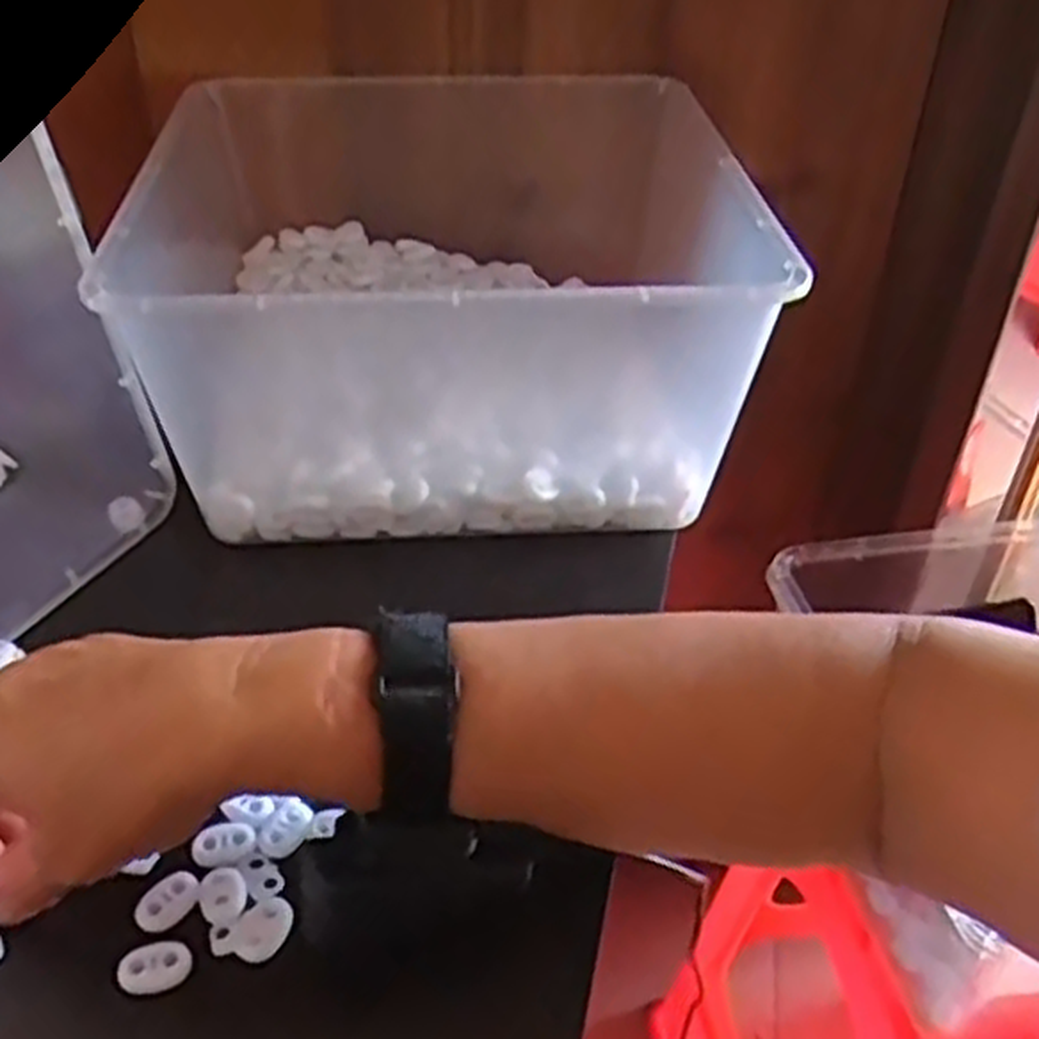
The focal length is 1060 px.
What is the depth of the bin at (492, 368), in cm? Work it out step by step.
Edges: (82, 290), (810, 290)
Actual size ≈ 39.8 cm
Size in pixels = 810 − 82 = 728 px
Distance from the camera = focal length × actual size / size in pixels = 1060 × 39.8 / 728 = 58.0 cm
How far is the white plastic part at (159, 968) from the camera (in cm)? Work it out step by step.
Edges: (116, 980), (192, 957)
Actual size ≈ 2.6 cm
Size in pixels = √((192 − 116)² + (980 − 957)²) = 79 px
Distance from the camera = focal length × actual size / size in pixels = 1060 × 2.6 / 79 = 34.9 cm
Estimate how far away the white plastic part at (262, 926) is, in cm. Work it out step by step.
Edges: (286, 900), (239, 959)
Actual size ≈ 2.5 cm
Size in pixels = √((286 − 239)² + (959 − 900)²) = 75 px
Distance from the camera = focal length × actual size / size in pixels = 1060 × 2.5 / 75 = 35.3 cm
